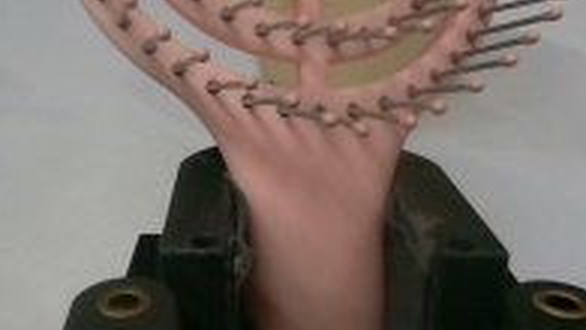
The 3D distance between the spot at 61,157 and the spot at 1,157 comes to 28 mm.
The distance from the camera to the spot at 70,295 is 225 mm.
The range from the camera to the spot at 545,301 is 72 mm.
